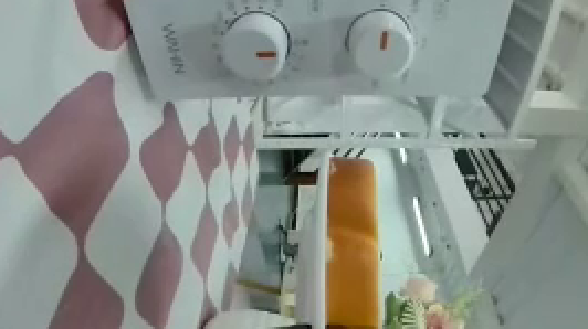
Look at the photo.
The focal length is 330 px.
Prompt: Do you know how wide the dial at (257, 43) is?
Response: My estimate is 3.8 centimetres.

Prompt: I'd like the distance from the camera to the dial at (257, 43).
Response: 17.9 centimetres.

